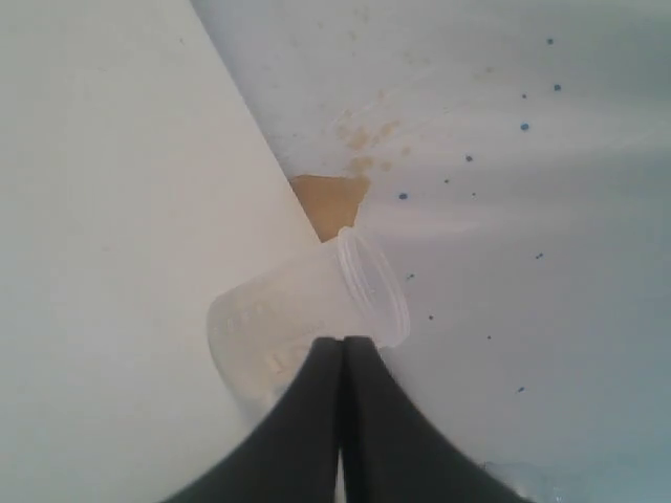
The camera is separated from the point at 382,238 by 745 millimeters.
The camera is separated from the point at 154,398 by 336 millimeters.
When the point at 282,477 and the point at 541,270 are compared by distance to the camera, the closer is the point at 282,477.
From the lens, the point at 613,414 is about 740 millimeters away.
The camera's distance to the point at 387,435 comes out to 76 millimeters.
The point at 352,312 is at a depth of 378 millimeters.
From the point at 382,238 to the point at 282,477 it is 685 millimeters.
